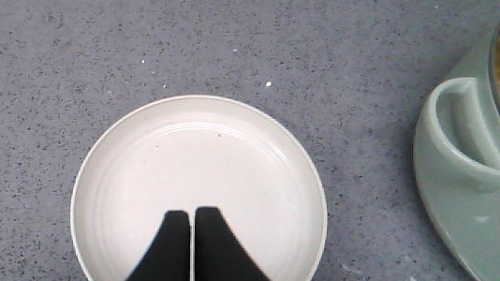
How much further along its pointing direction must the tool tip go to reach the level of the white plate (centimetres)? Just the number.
26.1
